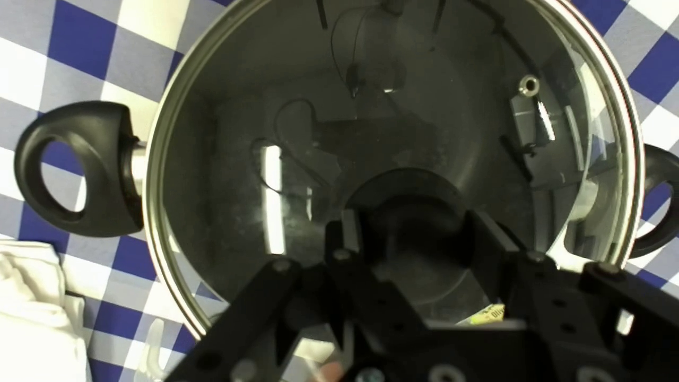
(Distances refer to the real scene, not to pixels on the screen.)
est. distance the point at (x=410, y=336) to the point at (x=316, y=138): 0.12m.
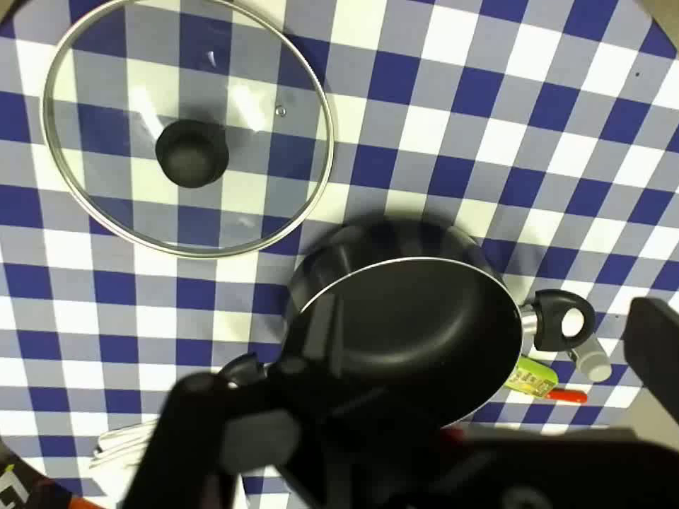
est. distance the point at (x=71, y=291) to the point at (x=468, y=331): 0.43m.
